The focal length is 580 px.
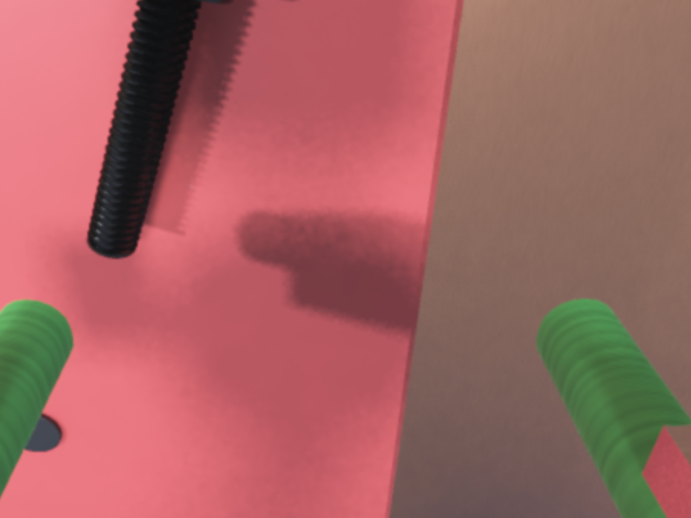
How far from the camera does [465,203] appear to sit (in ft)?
3.684

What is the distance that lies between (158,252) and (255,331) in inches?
1.43

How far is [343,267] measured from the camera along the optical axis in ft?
0.504

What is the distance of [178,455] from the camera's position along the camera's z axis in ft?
0.638

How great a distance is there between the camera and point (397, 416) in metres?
0.187

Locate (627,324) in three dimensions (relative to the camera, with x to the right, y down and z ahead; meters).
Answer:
(0.595, 0.135, 1.315)

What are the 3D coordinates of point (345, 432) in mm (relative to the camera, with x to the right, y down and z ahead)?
(0, 55, 191)

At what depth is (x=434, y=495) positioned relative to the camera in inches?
64.47

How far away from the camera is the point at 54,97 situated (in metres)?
0.123

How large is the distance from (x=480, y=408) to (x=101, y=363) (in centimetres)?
137.5

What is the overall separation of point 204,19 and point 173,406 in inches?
4.69

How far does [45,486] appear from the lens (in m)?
0.202

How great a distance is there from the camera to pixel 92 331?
162mm
